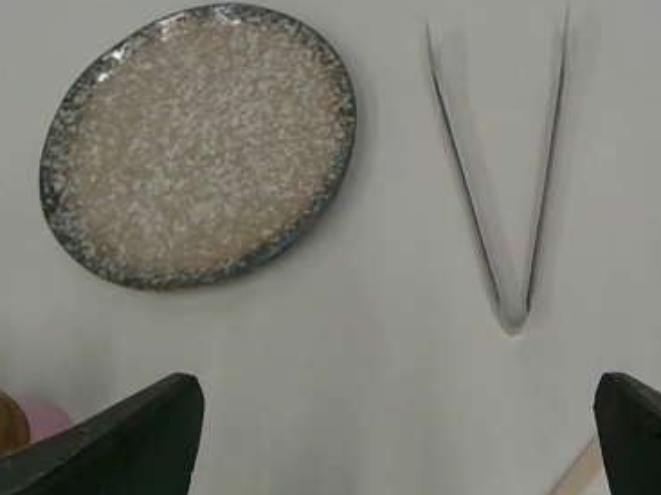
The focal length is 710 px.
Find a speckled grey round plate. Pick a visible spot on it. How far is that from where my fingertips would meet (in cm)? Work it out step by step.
Where the fingertips would meet: at (396, 384), depth ≈ 14.9 cm
Speckled grey round plate: at (200, 146), depth ≈ 59.5 cm
Forward = object depth - fingertip depth = 59.5 - 14.9 = 44.6 cm
Right of the fingertips ≈ -17.6 cm
Down from the fingertips ≈ -14.0 cm
Distance = √(forward² + right² + down²) = √(44.6² + (-17.6)² + (-14.0)²) = 49.9 cm
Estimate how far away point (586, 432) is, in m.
0.477
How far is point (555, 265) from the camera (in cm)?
52.3
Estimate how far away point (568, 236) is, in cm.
52.9
